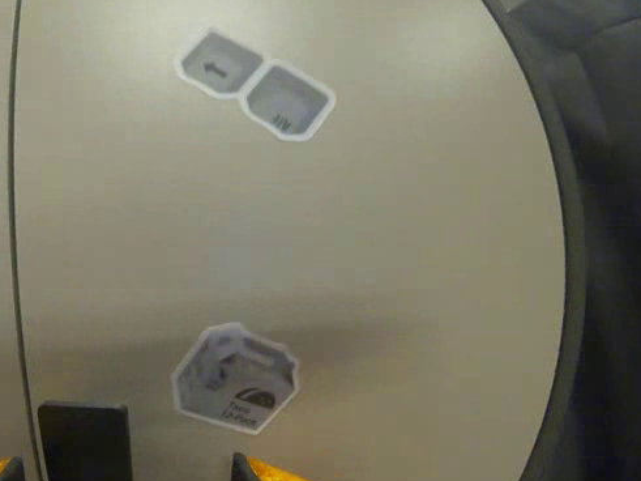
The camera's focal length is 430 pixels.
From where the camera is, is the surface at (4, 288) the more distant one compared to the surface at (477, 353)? No.
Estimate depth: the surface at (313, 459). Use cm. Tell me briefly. That's 16.1 centimeters.
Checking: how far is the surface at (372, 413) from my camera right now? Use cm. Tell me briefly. 16.8 centimeters from the camera.
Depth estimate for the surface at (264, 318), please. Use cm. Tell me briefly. The surface at (264, 318) sits about 15.7 centimeters away.
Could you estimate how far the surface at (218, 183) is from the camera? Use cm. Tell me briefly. It's roughly 15.6 centimeters from the lens.
